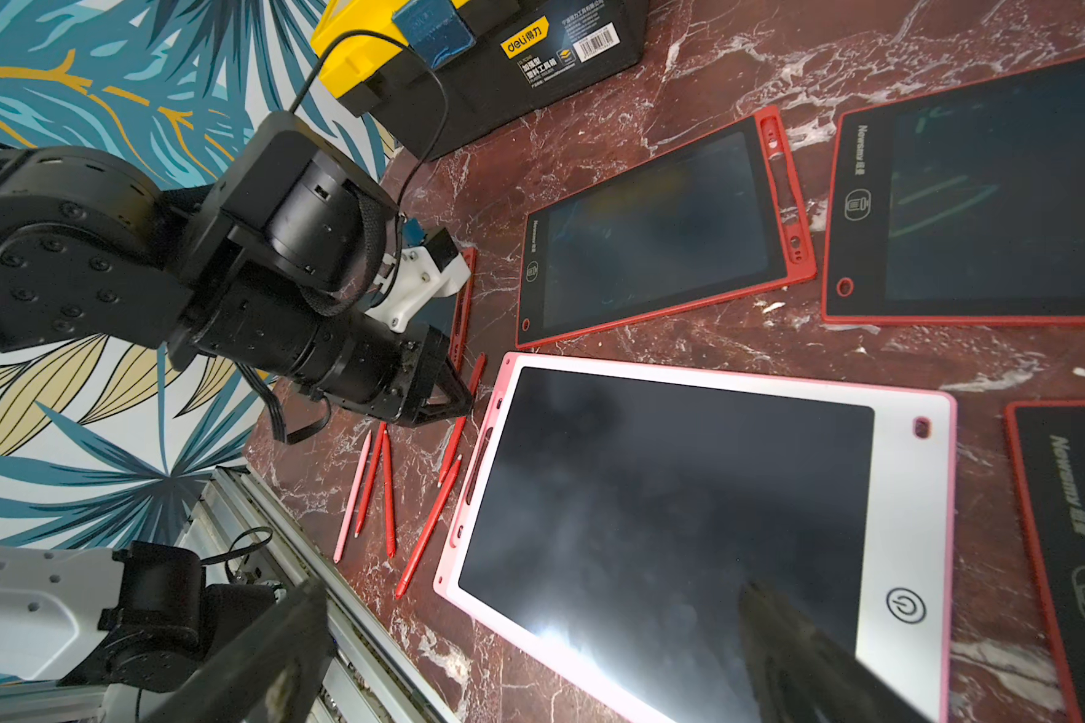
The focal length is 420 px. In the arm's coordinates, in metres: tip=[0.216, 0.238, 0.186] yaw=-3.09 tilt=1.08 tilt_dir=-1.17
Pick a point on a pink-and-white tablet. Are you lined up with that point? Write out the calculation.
Pink-and-white tablet: pixel (656, 485)
Where the gripper would land, going straight down: (705, 610)
Offset right in the picture ≈ -0.016 m
Offset up in the picture ≈ 0.063 m
Picture right, in the arm's axes = (cos(yaw), sin(yaw)) = (cos(-3.09), sin(-3.09)) = (-0.999, -0.052)
Picture up, in the arm's axes = (-sin(yaw), cos(yaw)) = (0.052, -0.999)
Move = offset right × picture right + offset up × picture up = -0.016 × (-0.999, -0.052) + 0.063 × (0.052, -0.999) = (0.019, -0.062) m
Goal = tip + move = (0.216, 0.238) + (0.019, -0.062) = (0.235, 0.176) m
Distance to move = √(0.019² + (-0.062)²) = 0.065 m
Lined up (within 0.02 m)? 0.065 ≥ 0.02, so no
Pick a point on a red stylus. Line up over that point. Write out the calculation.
Red stylus: pixel (451, 478)
Where the gripper would land, going straight down: (705, 610)
Offset right in the picture ≈ -0.190 m
Offset up in the picture ≈ 0.092 m
Picture right, in the arm's axes = (cos(yaw), sin(yaw)) = (cos(-3.09), sin(-3.09)) = (-0.999, -0.052)
Picture up, in the arm's axes = (-sin(yaw), cos(yaw)) = (0.052, -0.999)
Move = offset right × picture right + offset up × picture up = -0.190 × (-0.999, -0.052) + 0.092 × (0.052, -0.999) = (0.195, -0.082) m
Goal = tip + move = (0.216, 0.238) + (0.195, -0.082) = (0.411, 0.156) m
Distance to move = √(0.195² + (-0.082)²) = 0.212 m
Lined up before moving (within 0.02 m)? 0.212 ≥ 0.02, so no
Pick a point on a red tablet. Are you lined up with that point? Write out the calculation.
Red tablet: pixel (689, 232)
Where the gripper would land, going straight down: (705, 610)
Offset right in the picture ≈ 0.036 m (measured parallel to the ground, though from here the point appears left of the landing spot)
Offset up in the picture ≈ 0.230 m
Picture right, in the arm's axes = (cos(yaw), sin(yaw)) = (cos(-3.09), sin(-3.09)) = (-0.999, -0.052)
Picture up, in the arm's axes = (-sin(yaw), cos(yaw)) = (0.052, -0.999)
Move = offset right × picture right + offset up × picture up = 0.036 × (-0.999, -0.052) + 0.230 × (0.052, -0.999) = (-0.024, -0.232) m
Goal = tip + move = (0.216, 0.238) + (-0.024, -0.232) = (0.192, 0.006) m
Distance to move = √((-0.024)² + (-0.232)²) = 0.233 m
Lined up (within 0.02 m)? 0.233 ≥ 0.02, so no
